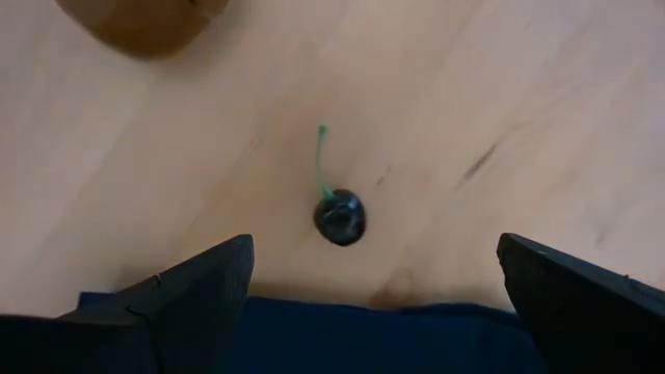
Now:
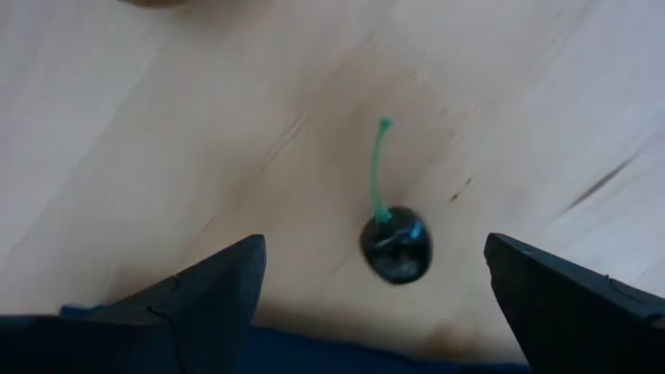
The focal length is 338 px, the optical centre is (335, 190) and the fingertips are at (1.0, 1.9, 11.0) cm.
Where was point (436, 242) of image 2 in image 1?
[371, 212]
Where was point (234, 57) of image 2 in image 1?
[209, 91]
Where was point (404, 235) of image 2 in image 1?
[343, 206]
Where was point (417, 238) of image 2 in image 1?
[354, 208]
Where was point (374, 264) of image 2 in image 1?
[325, 233]
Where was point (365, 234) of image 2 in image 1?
[316, 212]
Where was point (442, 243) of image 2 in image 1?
[375, 213]
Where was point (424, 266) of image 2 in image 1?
[362, 229]
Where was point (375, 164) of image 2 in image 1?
[318, 159]
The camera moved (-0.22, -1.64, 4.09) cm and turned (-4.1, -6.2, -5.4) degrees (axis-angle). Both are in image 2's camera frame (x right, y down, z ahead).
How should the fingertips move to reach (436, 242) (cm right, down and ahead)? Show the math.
In image 1: (371, 212)
Lens distortion: small
Without the rotation = (371, 212) rotated by (4.1, 6.2, 5.4) degrees = (407, 193)
Disparity in y = 193 - 242 = -49 px
Pixels from centre = 193 - 190 = 3 px
Depth = (focal length · move down - pixels from centre · move ahead) / disparity = (338 · (-1.64) - 3 · 4.09) / (-49) = (-554.32 - 12.27) / (-49) = -566.59 / (-49) = 11.6 cm
Right of the camera = (x - centre x) · depth / focal length = (436 - 335) · 11.6 / 338 = 3.5 cm
Down from the camera = (y - centre y) · depth / focal length = (242 - 190) · 11.6 / 338 = 1.8 cm
Offset = (right, down, depth) - fingertips = (3.5, 1.8, 11.6) - (1.0, 1.9, 11.0) = (2.5, -0.1, 0.6) cm
Is that point where the fingertips would close? maybe
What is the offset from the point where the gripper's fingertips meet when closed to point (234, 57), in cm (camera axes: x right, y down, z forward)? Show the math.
In image 1: (209, 91)
Lens distortion: small
Without the rotation = (209, 91) rotated by (4.1, 6.2, 5.4) degrees = (257, 58)
Disparity in x = 257 - 234 = 23 px
Pixels from centre = 257 - 335 = -78 px
Depth = (focal length · move right - pixels from centre · move ahead) / disparity = (338 · (-0.22) - (-78) · 4.09) / 23 = (-74.36 - (-319.02)) / 23 = 244.66 / 23 = 10.6 cm
Right of the camera = (x - centre x) · depth / focal length = (234 - 335) · 10.6 / 338 = -3.2 cm
Down from the camera = (y - centre y) · depth / focal length = (57 - 190) · 10.6 / 338 = -4.2 cm
Offset = (right, down, depth) - fingertips = (-3.2, -4.2, 10.6) - (1.0, 1.9, 11.0) = (-4.2, -6.1, -0.4) cm
Is that point where the fingertips would close? no
